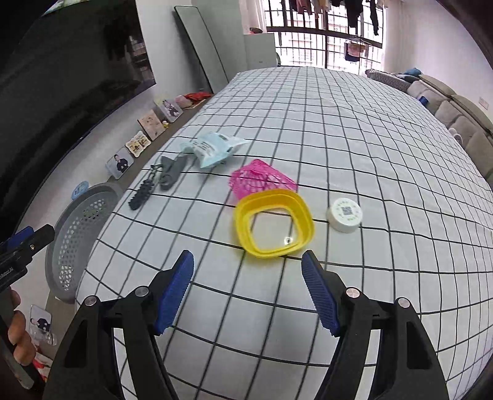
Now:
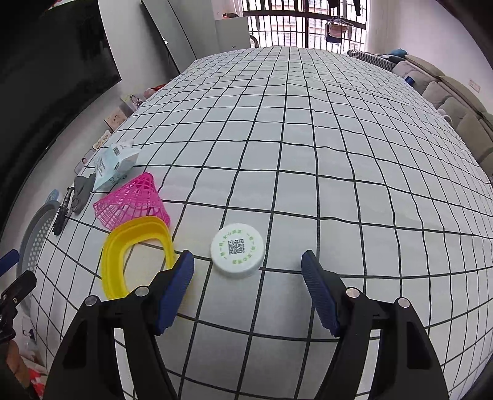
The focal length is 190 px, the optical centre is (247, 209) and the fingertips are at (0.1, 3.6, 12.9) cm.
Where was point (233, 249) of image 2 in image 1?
[345, 212]
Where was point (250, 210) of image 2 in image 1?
[344, 192]
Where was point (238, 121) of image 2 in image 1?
[313, 132]
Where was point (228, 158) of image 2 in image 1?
[317, 159]
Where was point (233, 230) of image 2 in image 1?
[342, 201]
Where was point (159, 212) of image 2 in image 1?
[289, 186]
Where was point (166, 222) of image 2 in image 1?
[291, 195]
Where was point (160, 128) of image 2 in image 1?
[243, 128]
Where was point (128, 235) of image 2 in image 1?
[256, 204]
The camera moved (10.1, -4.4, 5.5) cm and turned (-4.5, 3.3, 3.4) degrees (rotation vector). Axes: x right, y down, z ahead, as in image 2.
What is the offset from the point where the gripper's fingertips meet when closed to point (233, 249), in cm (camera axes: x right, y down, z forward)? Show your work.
Match in image 1: (345, 212)
Lens distortion: too large to triangulate
Depth ≈ 12.7 cm
Right of the camera = (x − centre x) × depth ÷ focal length = (233 − 247) × 12.7 ÷ 190 = -0.9 cm
Down from the camera = (y − centre y) × depth ÷ focal length = (249 − 209) × 12.7 ÷ 190 = 2.7 cm
Offset = (right, down, depth) − fingertips = (-0.9, 2.7, 12.7) − (0.1, 3.6, 12.9) = (-1.0, -0.9, -0.2) cm
Would the fingertips close on that exact spot? yes
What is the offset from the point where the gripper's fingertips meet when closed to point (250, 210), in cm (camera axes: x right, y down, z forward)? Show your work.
Match in image 1: (344, 192)
Lens distortion: too large to triangulate
Depth ≈ 15.6 cm
Right of the camera = (x − centre x) × depth ÷ focal length = (250 − 247) × 15.6 ÷ 190 = 0.2 cm
Down from the camera = (y − centre y) × depth ÷ focal length = (210 − 209) × 15.6 ÷ 190 = 0.1 cm
Offset = (right, down, depth) − fingertips = (0.2, 0.1, 15.6) − (0.1, 3.6, 12.9) = (0.1, -3.5, 2.7) cm
Would the fingertips close on that exact spot? no
